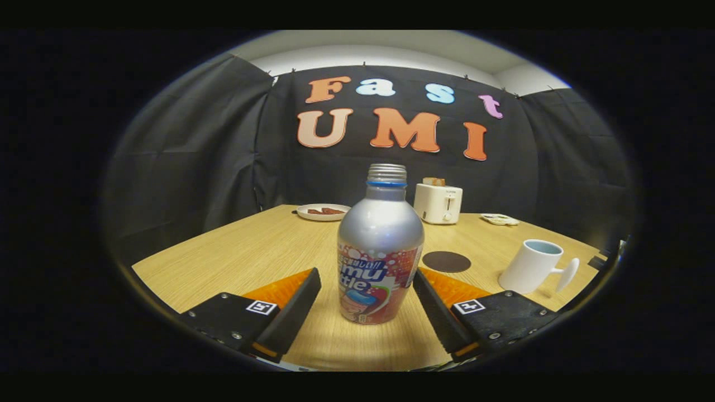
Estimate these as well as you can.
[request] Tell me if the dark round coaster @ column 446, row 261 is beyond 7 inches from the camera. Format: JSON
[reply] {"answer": true}
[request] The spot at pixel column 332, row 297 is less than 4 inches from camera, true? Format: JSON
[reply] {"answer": false}
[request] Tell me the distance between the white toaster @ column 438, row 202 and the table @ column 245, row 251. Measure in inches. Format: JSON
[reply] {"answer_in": 21.7}
